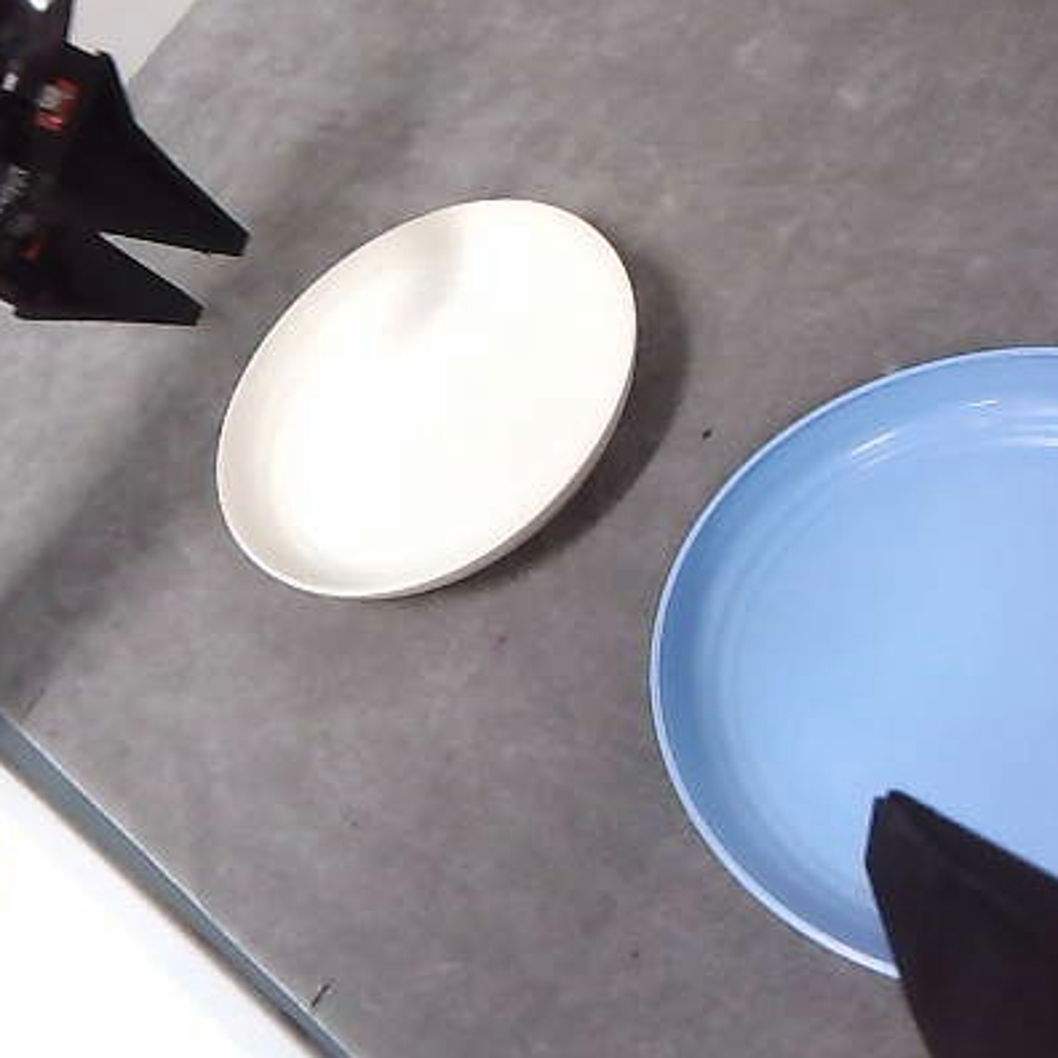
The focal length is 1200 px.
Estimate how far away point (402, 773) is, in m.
0.447
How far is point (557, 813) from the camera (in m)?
0.408
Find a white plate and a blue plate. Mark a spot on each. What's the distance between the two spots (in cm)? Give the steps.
White plate: at (431, 399), depth ≈ 52.9 cm
Blue plate: at (992, 629), depth ≈ 36.2 cm
Difference in the image plane ≈ 18.9 cm
Depth difference = 52.9 − 36.2 = 16.7 cm
Distance = √(difference in the image plane² + depth difference²) = √(18.9² + 16.7²) = 25.2 cm
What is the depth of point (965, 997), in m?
0.104
